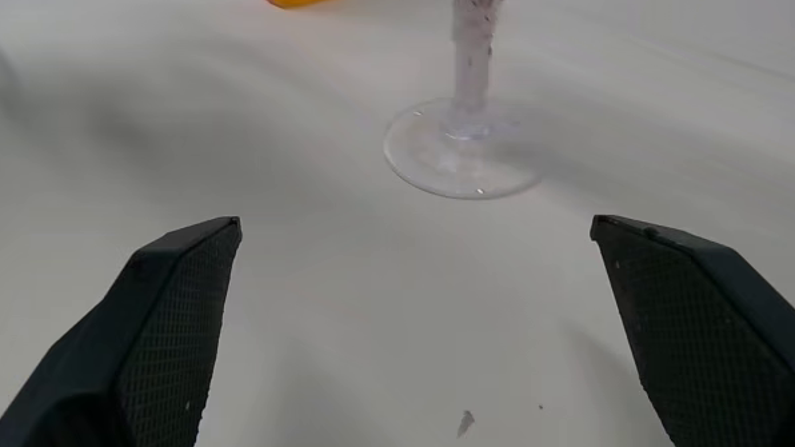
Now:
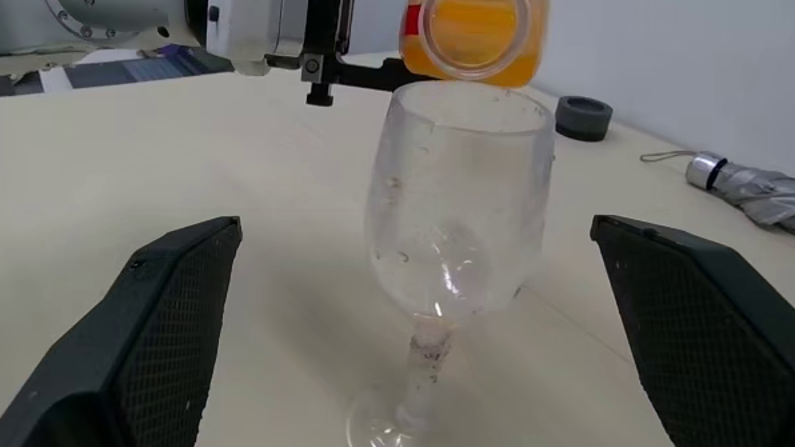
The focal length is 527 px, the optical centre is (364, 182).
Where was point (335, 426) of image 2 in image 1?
[370, 151]
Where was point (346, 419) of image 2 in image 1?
[382, 144]
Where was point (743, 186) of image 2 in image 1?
out of view
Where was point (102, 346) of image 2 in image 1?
on the gripper
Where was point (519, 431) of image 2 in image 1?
[602, 131]
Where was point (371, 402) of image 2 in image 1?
[411, 126]
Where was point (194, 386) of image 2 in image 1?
on the gripper
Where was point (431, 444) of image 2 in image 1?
[492, 153]
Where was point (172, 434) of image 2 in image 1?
on the gripper
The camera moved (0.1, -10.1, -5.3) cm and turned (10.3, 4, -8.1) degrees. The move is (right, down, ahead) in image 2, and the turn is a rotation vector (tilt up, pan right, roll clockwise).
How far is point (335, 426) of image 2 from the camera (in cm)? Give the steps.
Match in image 1: (370, 151)
Lens distortion: small
Without the rotation = (370, 151) rotated by (-10.3, -4, 8.1) degrees = (331, 244)
Disparity in y = 244 - 426 = -182 px
Pixels from centre = 244 - 182 = 62 px
Depth = (focal length · move down - pixels from centre · move ahead) / disparity = (527 · (-10.1) - 62 · (-5.3)) / (-182) = (-5322.7 - (-328.6)) / (-182) = -4994.1 / (-182) = 27.4 cm
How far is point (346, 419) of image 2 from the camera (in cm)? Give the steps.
Match in image 1: (382, 144)
Lens distortion: small
Without the rotation = (382, 144) rotated by (-10.3, -4, 8.1) degrees = (344, 239)
Disparity in y = 239 - 419 = -180 px
Pixels from centre = 239 - 182 = 57 px
Depth = (focal length · move down - pixels from centre · move ahead) / disparity = (527 · (-10.1) - 57 · (-5.3)) / (-180) = (-5322.7 - (-302.1)) / (-180) = -5020.6 / (-180) = 27.9 cm
